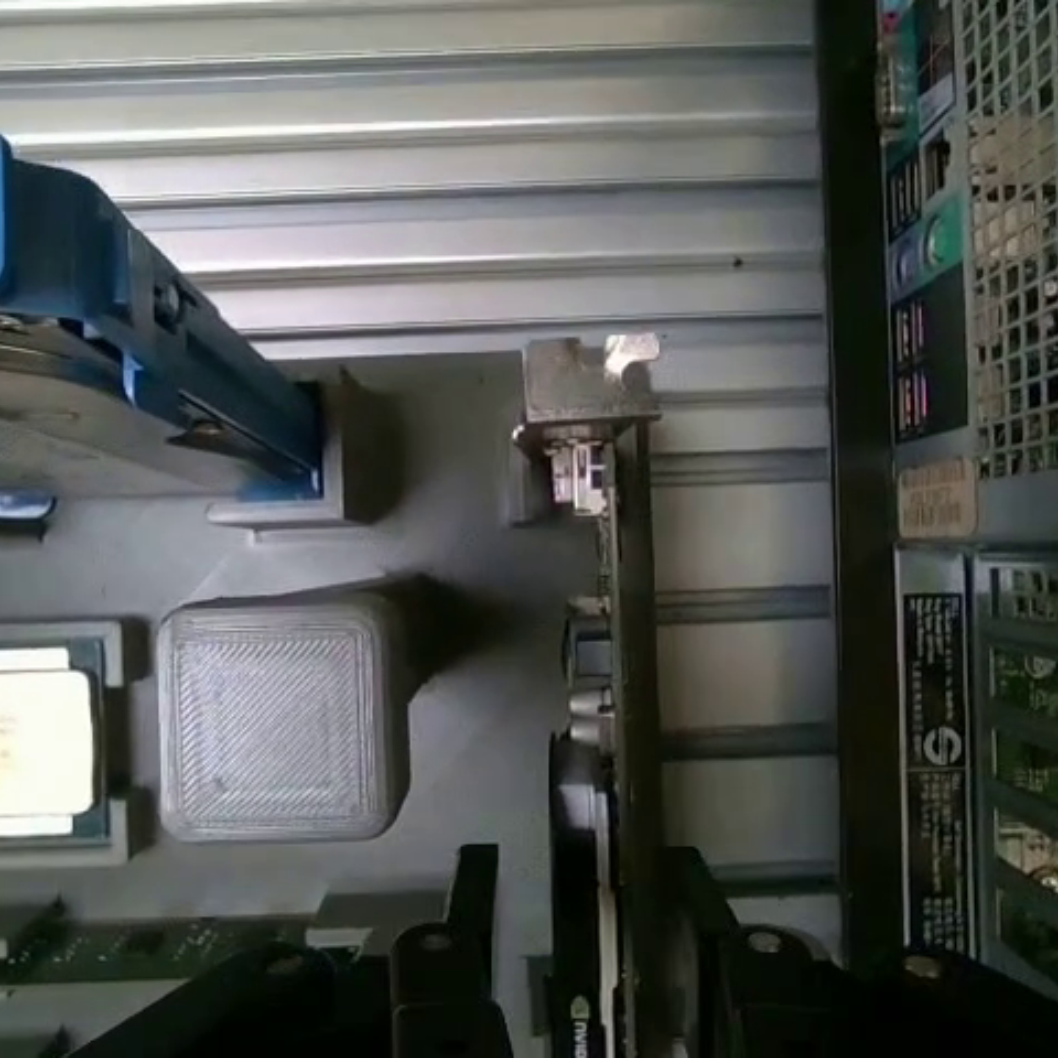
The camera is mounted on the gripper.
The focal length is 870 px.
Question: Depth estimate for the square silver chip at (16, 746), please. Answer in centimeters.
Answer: ~22.2 centimeters

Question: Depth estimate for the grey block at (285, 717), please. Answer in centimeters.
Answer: ~10.0 centimeters

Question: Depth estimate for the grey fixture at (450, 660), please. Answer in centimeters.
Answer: ~24.1 centimeters

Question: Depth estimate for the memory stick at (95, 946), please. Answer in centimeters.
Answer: ~22.4 centimeters

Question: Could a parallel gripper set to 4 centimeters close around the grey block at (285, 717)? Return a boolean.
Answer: True

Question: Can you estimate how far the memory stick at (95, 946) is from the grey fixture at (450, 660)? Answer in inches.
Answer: ~4.7 inches

